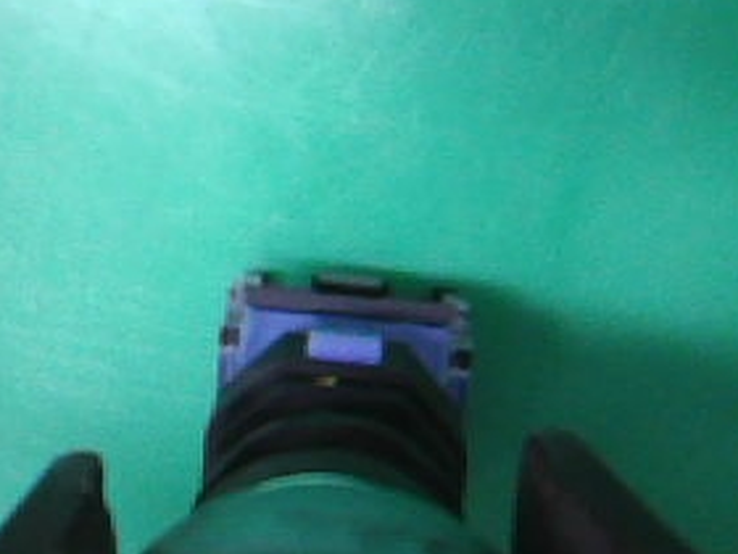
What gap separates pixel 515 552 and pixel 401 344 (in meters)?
0.038

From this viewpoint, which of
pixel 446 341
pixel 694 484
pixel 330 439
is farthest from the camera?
pixel 694 484

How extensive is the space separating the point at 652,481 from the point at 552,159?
0.147ft

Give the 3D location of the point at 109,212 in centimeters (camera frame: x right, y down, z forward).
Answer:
(-3.5, -0.9, 17.3)

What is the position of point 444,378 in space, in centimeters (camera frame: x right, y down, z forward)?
(0.9, 1.2, 15.3)

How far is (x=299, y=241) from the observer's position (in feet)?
0.563

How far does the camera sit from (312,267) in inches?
6.78

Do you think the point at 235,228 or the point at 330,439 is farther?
the point at 235,228

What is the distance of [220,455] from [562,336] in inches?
2.22

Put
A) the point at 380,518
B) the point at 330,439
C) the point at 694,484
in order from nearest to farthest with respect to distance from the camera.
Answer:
the point at 380,518 < the point at 330,439 < the point at 694,484

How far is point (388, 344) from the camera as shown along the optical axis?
152 mm

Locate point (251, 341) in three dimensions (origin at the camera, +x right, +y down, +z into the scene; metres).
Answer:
(-0.014, 0.008, 0.152)

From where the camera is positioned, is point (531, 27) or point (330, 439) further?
point (531, 27)

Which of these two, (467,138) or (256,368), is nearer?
(256,368)

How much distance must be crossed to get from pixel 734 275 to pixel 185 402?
0.243ft

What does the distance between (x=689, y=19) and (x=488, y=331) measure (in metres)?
0.047

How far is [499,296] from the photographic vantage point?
0.563ft

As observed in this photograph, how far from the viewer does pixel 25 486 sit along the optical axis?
182 millimetres

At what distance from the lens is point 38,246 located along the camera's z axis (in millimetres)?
175

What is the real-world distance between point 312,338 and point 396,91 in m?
0.038

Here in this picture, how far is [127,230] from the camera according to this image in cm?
17.3

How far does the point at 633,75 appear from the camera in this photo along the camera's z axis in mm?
164

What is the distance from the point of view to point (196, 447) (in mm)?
179
